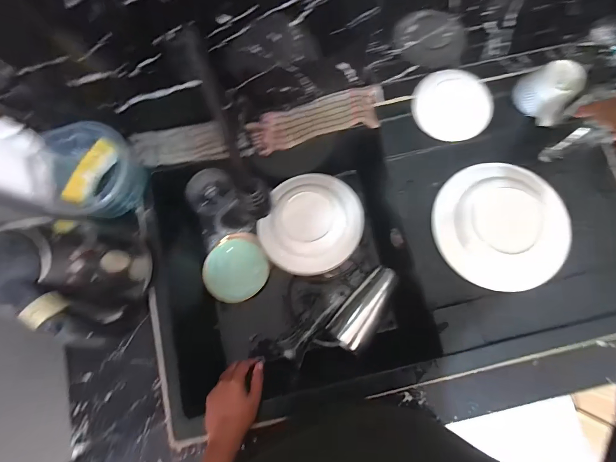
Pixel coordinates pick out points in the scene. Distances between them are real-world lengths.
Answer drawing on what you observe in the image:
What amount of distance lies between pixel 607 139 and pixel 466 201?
210 millimetres

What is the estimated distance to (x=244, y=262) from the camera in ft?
2.325

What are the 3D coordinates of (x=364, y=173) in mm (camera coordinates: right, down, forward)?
(126, -129, 704)

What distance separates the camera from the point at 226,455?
0.477m

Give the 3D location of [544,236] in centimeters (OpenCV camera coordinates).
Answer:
(39.3, 0.9, 52.9)

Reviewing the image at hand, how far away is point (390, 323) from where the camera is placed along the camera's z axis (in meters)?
0.785

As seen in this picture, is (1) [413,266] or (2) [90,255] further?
(1) [413,266]

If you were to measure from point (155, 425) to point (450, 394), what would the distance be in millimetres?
482

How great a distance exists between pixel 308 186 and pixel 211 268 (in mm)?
280

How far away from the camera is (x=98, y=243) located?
1.703ft

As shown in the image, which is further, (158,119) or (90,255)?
(158,119)

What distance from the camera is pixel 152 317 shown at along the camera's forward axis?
0.558m

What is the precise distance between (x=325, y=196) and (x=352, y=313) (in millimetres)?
249

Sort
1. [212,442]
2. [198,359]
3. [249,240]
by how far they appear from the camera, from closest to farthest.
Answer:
[212,442], [198,359], [249,240]

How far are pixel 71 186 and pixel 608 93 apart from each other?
2.721 feet

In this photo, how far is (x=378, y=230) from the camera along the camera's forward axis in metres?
0.695

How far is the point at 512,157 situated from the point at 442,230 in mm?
270

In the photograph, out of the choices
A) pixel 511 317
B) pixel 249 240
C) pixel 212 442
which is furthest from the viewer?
pixel 249 240

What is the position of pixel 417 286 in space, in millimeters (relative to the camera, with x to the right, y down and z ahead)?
(200, 101, 585)

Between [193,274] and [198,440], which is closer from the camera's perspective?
[198,440]

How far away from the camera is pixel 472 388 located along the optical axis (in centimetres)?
51.8

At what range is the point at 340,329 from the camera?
1.984 feet

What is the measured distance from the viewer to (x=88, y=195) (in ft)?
1.630
